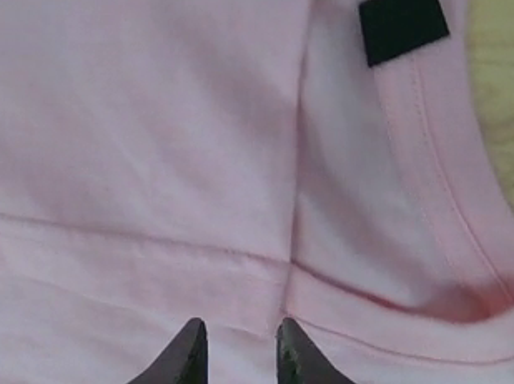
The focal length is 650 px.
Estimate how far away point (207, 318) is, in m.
0.21
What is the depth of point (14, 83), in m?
0.19
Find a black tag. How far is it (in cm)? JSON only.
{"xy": [405, 20], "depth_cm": 15.8}
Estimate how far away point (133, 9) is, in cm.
17.3
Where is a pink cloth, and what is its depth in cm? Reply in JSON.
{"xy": [79, 75], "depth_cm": 18.3}
